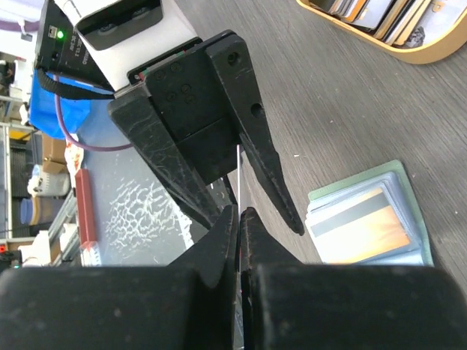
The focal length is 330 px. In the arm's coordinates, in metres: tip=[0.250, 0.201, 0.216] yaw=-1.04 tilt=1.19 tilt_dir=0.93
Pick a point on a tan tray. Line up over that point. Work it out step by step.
Tan tray: pixel (426, 54)
Spot straight below the gripper: (388, 218)
Offset right in the image ≈ 0.045 m
Offset up in the image ≈ 0.132 m
Image right, in the arm's axes = (cos(yaw), sin(yaw)) = (cos(-1.04), sin(-1.04)) = (0.506, -0.862)
Image up, in the arm's axes = (-sin(yaw), cos(yaw)) = (0.862, 0.506)
Move = offset right × image right + offset up × image up = 0.045 × (0.506, -0.862) + 0.132 × (0.862, 0.506) = (0.137, 0.028) m
Goal = tip + move = (0.250, 0.201) + (0.137, 0.028) = (0.387, 0.229) m
Length of the move = √(0.137² + 0.028²) = 0.140 m
Lined up before moving (within 0.02 m)? 0.140 ≥ 0.02, so no
